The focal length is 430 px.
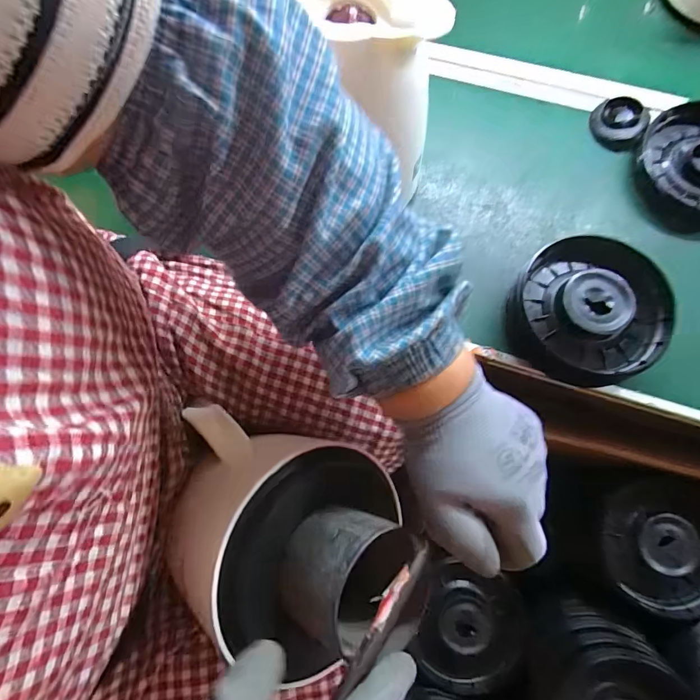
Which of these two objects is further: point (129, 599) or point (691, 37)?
point (691, 37)

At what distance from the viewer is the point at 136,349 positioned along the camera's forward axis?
0.24 m

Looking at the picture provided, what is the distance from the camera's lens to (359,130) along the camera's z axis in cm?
20.9

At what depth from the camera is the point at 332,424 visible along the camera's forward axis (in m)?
0.35

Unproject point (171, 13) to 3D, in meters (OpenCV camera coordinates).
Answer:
(-0.062, -0.118, 0.151)

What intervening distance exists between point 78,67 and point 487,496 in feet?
0.84

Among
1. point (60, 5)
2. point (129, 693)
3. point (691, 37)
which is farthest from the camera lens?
point (691, 37)

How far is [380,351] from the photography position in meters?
0.21

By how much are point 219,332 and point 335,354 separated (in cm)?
16.0

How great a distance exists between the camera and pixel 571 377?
412 mm

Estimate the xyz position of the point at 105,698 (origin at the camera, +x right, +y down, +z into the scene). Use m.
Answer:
(-0.157, 0.223, 0.277)

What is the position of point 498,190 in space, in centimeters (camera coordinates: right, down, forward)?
(16.9, -18.0, 48.9)

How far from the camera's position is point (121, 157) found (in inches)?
6.99

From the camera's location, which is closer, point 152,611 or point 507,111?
point 152,611

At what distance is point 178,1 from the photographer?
0.15 metres

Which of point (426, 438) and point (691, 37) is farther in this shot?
point (691, 37)

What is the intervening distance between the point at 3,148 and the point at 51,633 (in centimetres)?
18.7

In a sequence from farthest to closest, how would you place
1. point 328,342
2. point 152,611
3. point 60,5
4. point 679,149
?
point 679,149 → point 152,611 → point 328,342 → point 60,5

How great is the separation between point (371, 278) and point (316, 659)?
25.1cm

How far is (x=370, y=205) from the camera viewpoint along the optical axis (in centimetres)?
20.9

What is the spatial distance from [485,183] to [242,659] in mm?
489

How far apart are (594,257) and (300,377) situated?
0.31m

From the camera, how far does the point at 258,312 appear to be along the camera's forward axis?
0.36m
